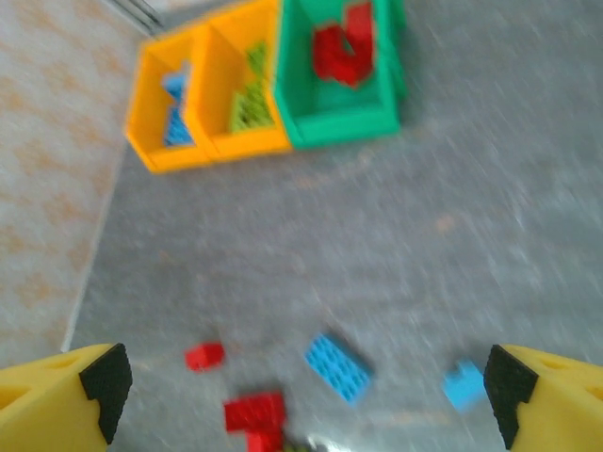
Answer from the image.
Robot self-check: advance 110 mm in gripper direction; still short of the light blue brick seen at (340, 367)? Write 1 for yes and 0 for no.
1
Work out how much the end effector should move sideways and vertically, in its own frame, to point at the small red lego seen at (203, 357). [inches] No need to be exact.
Shift 4 in to the left and 9 in down.
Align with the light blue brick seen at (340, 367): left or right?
I'm going with right.
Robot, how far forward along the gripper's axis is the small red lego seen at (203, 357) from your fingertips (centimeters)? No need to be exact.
23 cm ahead.
